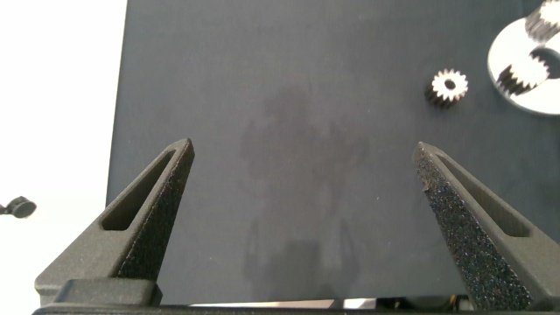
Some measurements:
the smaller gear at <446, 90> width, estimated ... 4 cm
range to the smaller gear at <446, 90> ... 35 cm
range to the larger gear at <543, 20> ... 35 cm
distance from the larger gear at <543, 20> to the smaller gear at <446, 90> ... 15 cm
